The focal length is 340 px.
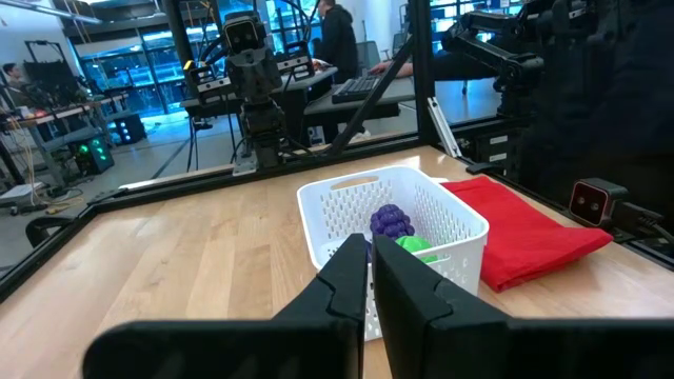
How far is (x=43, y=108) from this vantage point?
11.777 feet

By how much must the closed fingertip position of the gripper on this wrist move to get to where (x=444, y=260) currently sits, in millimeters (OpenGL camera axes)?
(71, -33, -155)

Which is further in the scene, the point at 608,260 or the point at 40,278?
the point at 40,278

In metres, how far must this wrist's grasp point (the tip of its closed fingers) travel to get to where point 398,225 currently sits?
0.282

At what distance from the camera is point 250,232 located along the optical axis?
51.6cm

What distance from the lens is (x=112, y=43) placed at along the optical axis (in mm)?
4135

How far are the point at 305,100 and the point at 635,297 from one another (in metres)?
0.945

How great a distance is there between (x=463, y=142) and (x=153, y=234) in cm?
66.2

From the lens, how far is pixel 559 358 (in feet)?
0.119

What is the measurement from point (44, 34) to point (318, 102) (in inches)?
180.08

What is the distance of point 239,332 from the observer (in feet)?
0.114

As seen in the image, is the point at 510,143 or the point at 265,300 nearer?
the point at 265,300

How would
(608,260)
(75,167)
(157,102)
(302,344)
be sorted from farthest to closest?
(157,102) → (75,167) → (608,260) → (302,344)

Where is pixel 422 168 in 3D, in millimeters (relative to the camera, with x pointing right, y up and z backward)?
(157, 45, -647)

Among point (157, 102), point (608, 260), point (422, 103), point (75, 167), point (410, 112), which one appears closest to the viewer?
point (608, 260)

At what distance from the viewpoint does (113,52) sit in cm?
410.5

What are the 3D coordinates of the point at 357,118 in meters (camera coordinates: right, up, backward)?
(0.038, 0.161, -0.740)

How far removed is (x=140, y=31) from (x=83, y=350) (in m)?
4.872

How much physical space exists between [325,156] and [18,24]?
4992mm

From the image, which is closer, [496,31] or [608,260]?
[608,260]

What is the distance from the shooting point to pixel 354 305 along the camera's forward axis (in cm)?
6.3

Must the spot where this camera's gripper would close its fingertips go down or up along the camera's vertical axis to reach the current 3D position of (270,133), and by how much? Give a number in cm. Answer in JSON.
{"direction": "up", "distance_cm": 14.2}

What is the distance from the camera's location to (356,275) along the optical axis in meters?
0.076

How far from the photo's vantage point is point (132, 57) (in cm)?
415.0

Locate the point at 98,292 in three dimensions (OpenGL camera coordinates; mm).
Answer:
(-308, -127, -431)

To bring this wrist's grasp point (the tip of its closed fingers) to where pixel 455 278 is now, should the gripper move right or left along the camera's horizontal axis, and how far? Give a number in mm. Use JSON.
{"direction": "right", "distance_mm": 84}

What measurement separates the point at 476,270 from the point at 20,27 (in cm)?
542.2
